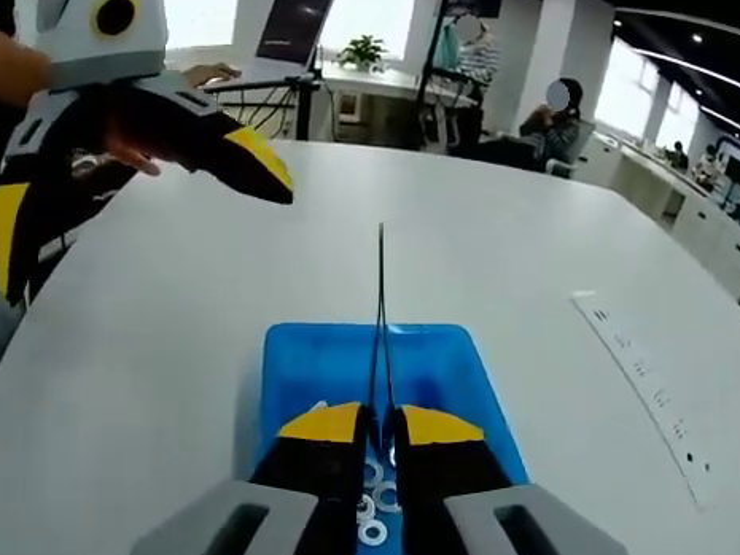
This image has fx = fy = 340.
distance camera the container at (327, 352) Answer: About 19.6 centimeters.
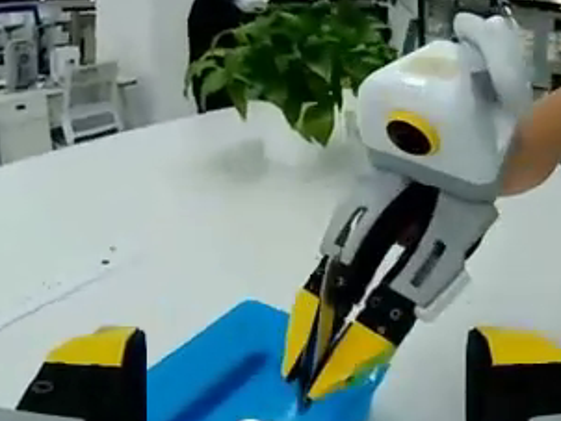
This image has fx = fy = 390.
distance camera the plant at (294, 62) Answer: About 63.8 centimeters.
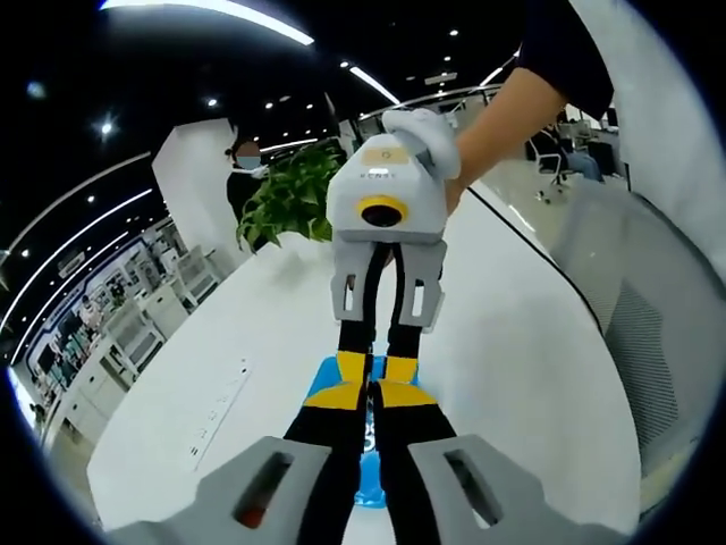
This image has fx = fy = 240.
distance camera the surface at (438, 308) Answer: About 15.8 centimeters.
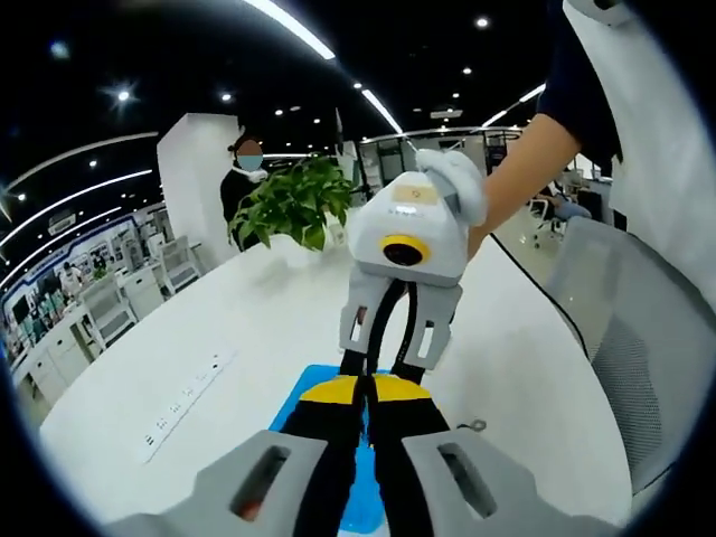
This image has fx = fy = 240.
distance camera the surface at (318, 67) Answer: About 240.1 centimeters.
